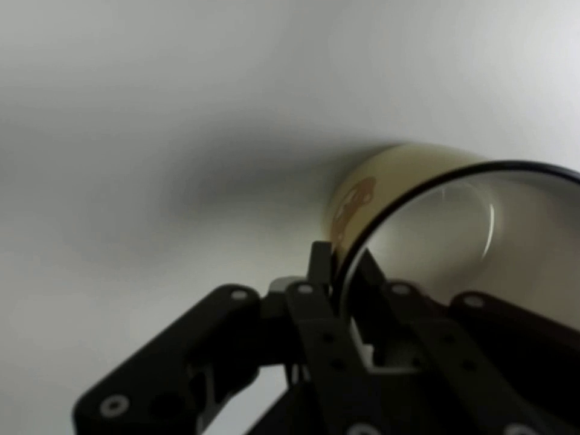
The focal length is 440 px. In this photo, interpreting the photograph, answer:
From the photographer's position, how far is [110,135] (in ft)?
0.66

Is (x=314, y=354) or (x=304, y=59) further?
(x=304, y=59)

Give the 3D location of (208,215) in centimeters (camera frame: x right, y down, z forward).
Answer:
(-4.0, -0.1, 21.4)

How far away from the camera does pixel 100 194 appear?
0.21 meters

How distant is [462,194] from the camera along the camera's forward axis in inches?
7.97

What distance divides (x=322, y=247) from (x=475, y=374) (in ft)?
0.26

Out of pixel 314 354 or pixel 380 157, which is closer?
pixel 314 354

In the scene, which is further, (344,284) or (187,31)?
(187,31)

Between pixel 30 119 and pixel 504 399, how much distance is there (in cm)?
21.3

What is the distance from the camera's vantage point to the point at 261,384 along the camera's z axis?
12.0 centimetres

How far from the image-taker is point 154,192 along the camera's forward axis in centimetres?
21.0

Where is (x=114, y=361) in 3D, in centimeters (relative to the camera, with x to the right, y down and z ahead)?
(-9.7, 8.0, 23.8)

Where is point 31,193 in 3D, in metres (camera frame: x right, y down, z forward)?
(-0.127, -0.012, 0.210)

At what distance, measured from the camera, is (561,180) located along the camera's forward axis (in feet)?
0.48

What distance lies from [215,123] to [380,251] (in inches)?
3.82

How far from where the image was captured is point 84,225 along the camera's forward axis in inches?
8.46

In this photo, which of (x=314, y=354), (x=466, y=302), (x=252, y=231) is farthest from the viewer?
(x=252, y=231)

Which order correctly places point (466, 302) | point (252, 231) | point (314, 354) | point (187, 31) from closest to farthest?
1. point (314, 354)
2. point (466, 302)
3. point (187, 31)
4. point (252, 231)

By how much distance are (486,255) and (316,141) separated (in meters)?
0.09

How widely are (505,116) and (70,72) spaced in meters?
0.19

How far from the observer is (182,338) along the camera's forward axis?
0.10 m

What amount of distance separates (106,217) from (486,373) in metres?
0.18

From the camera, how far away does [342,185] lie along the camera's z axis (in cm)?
20.2
